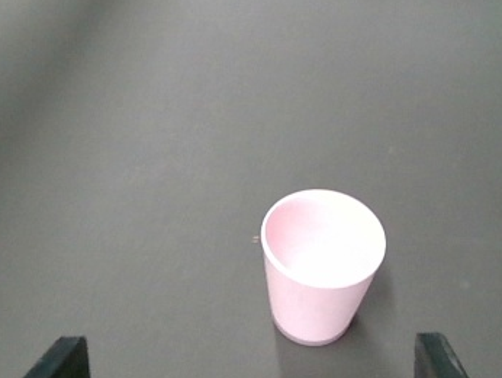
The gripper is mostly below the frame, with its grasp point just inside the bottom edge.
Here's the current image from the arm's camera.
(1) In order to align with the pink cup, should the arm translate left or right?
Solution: Right
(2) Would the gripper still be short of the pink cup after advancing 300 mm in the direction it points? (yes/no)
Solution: No
